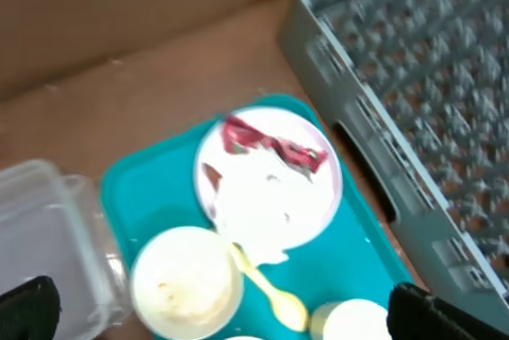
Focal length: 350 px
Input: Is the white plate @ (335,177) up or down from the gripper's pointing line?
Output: In the gripper frame, the vertical direction toward the white plate @ (335,177) is down.
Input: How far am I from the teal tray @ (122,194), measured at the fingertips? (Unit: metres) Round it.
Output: Close to 0.38 meters.
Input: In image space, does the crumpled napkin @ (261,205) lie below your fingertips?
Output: No.
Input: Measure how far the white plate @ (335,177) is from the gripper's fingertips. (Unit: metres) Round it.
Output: The white plate @ (335,177) is 0.39 meters away.
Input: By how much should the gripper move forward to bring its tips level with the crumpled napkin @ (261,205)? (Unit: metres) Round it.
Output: 0.32 meters in the pointing direction.
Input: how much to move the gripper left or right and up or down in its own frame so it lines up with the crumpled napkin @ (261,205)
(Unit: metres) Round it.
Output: It's 0.05 meters to the right and 0.16 meters down in the gripper's frame.
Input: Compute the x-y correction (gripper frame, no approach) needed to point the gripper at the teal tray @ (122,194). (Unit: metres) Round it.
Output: To center the teal tray @ (122,194) on the tool axis, the gripper moves 0.13 meters to the left and 0.15 meters down.
